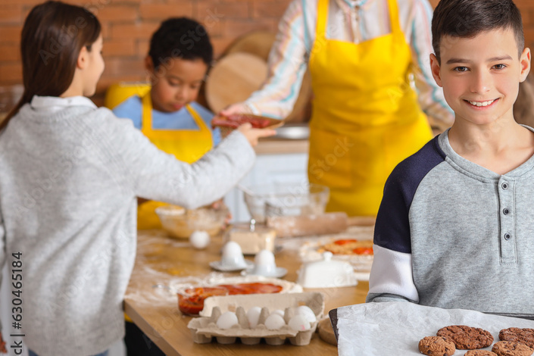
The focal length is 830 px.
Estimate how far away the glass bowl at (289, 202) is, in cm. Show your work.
Edges: (244, 201), (329, 196)
Real size ≈ 22.6 cm
Size in the image = √((329 - 244)² + (201 - 196)²) = 85 px
Distance = focal length × real size / size in the image = 830 × 22.6 / 85 = 220.7 cm
